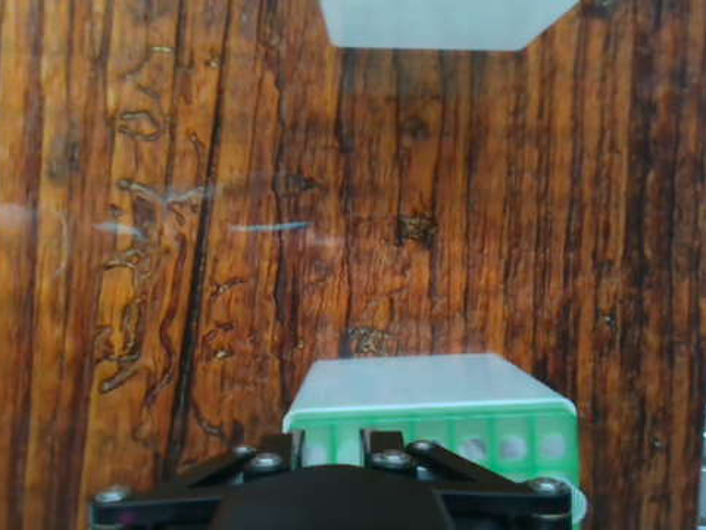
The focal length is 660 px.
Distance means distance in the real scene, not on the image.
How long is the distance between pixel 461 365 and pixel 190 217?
0.188 meters

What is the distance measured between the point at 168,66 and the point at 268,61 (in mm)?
62

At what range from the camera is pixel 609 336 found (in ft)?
1.366

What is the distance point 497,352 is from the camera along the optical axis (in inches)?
16.44

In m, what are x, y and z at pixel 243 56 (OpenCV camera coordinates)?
(-0.067, -0.128, 0.407)

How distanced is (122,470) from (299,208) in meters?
0.200

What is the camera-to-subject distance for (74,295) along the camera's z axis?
41.5cm

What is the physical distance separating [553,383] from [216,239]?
0.229 metres

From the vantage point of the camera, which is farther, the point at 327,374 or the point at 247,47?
the point at 247,47

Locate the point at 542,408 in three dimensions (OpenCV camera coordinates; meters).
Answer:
(0.080, 0.061, 0.286)

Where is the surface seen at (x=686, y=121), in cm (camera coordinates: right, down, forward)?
(20.3, -8.7, 40.9)

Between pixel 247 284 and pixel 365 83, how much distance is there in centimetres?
14.5

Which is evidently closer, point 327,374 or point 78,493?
point 327,374

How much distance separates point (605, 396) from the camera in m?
0.418

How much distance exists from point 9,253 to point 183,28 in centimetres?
17.7

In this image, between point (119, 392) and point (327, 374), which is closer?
point (327, 374)

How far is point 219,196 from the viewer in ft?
1.351

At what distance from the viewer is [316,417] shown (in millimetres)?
280

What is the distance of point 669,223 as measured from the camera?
1.354 ft

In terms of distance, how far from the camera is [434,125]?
41.0 cm

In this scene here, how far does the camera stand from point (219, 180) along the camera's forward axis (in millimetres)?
411
